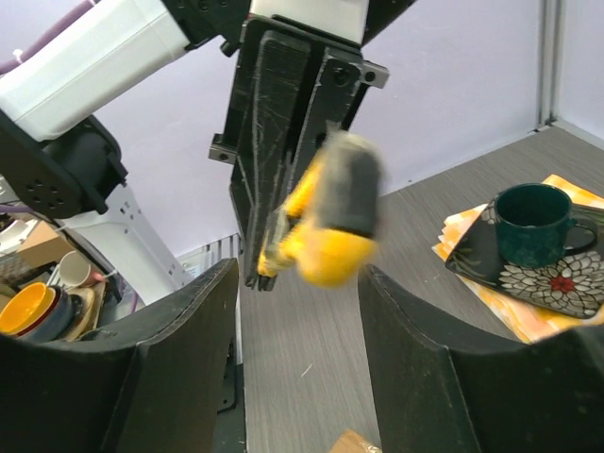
Between the point at (490, 434) and the point at (83, 99), the one more in the foreground is the point at (490, 434).
Of the point at (407, 263) and the point at (62, 101), the one sitting further away is the point at (407, 263).
The additional distance from the camera to the point at (393, 265), beyond the point at (190, 43), is 369 mm.
From the point at (407, 263) to the point at (62, 101) it is 513 mm.
The scene depth at the point at (241, 303) is 686 mm.
